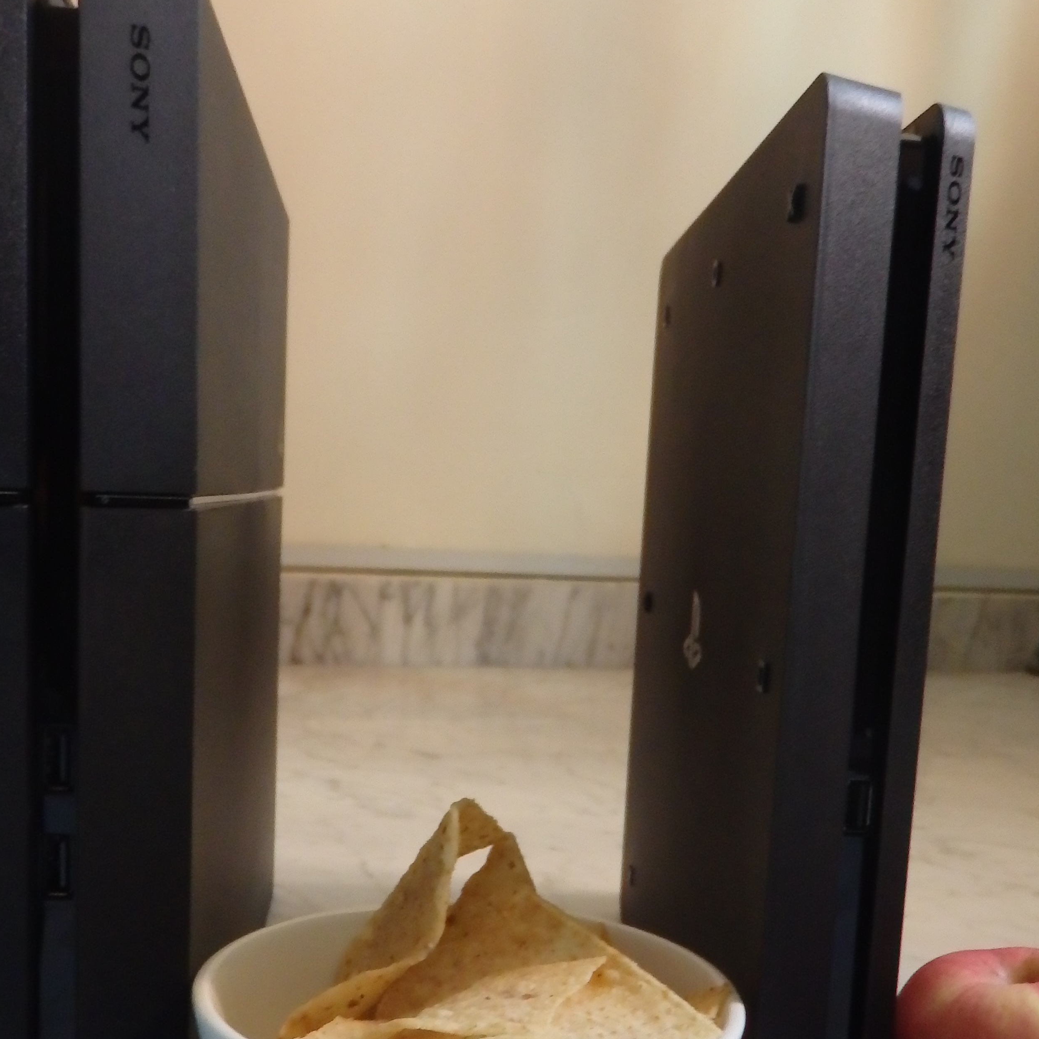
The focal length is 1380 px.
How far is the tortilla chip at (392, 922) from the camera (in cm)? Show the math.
Endpoints: (467, 798), (281, 1038)
Physical size ≈ 7.2 cm
Apparent size = √((467 − 281)² + (1038 − 798)²) = 304 px
Depth = focal length × physical size ÷ apparent size = 1380 × 7.2 ÷ 304 = 32.7 cm
